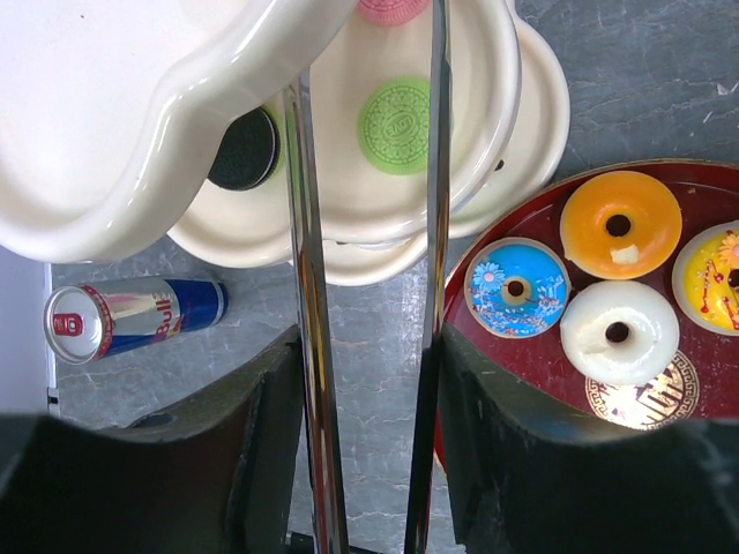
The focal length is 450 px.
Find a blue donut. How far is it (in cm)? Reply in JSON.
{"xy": [516, 291], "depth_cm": 30.2}
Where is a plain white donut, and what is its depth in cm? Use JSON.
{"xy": [635, 360], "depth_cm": 28.2}
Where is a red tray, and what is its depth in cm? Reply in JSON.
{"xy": [699, 386], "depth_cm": 29.9}
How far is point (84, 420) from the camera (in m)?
0.476
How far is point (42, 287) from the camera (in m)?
0.484
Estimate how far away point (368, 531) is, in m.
0.386
